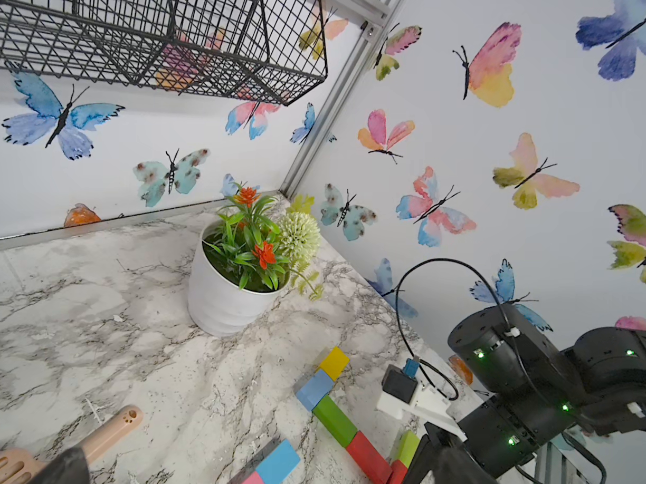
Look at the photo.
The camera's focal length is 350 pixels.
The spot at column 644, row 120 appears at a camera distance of 632 millimetres.
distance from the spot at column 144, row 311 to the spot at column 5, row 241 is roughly 201 millimetres
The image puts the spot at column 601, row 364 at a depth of 353 millimetres.
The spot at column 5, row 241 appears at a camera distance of 398 millimetres.
